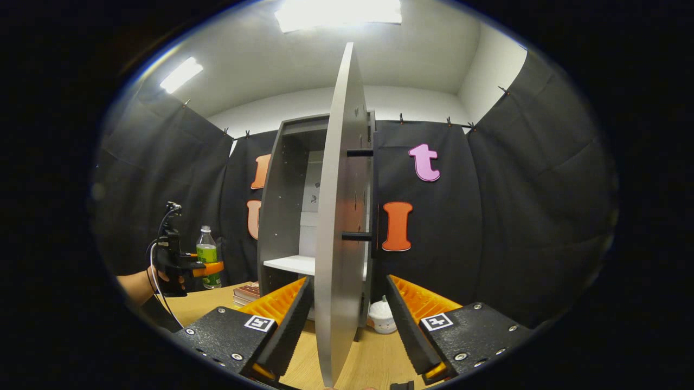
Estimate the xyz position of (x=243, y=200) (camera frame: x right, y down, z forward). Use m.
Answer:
(-0.621, 0.009, 0.899)

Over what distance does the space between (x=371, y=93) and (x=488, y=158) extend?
161.8cm

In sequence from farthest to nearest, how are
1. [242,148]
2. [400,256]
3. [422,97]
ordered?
1. [422,97]
2. [242,148]
3. [400,256]

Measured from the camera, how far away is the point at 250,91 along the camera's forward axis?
5.077ft

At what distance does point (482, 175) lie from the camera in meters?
0.702

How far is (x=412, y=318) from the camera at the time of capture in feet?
0.245

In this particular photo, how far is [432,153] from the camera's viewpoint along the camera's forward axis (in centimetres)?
79.6

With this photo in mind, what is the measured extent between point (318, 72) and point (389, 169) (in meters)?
1.789

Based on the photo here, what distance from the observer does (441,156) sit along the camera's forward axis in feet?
2.595

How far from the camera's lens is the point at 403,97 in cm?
161.3

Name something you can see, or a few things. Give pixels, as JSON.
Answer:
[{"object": "bench", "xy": [206, 306]}, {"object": "open cabinet door", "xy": [338, 216]}]

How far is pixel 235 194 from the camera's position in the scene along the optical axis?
920 mm

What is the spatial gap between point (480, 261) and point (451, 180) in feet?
1.602

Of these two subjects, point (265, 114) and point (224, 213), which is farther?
point (265, 114)

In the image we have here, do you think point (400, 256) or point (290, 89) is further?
point (290, 89)

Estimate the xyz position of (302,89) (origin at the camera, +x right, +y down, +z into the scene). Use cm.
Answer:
(-59.5, -163.3, 180.5)

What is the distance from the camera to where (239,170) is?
963 mm

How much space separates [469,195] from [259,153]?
1238mm
